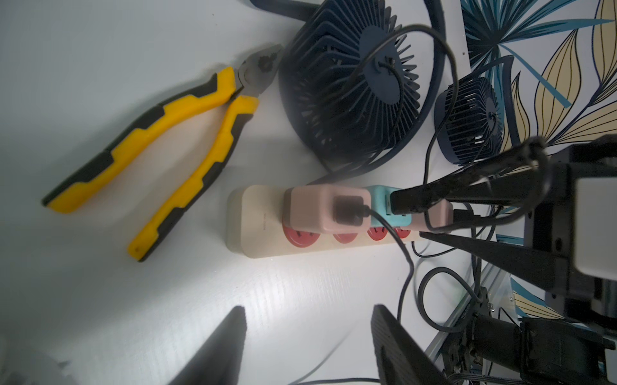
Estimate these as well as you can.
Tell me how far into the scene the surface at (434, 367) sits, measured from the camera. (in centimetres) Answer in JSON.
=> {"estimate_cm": 6.2}
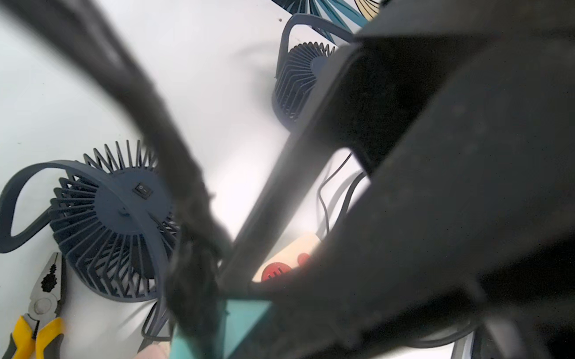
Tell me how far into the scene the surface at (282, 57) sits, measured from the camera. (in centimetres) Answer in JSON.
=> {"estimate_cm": 43.4}
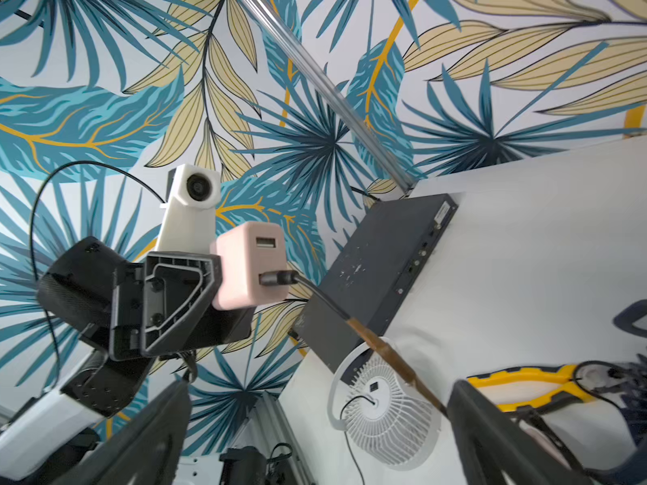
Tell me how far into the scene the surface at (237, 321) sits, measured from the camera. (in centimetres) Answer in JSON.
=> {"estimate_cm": 19.6}
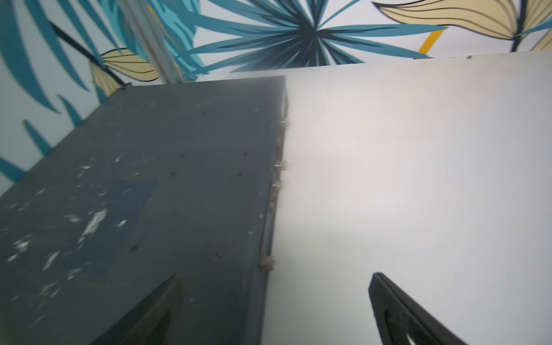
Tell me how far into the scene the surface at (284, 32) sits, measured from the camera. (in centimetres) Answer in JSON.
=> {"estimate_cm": 35.9}
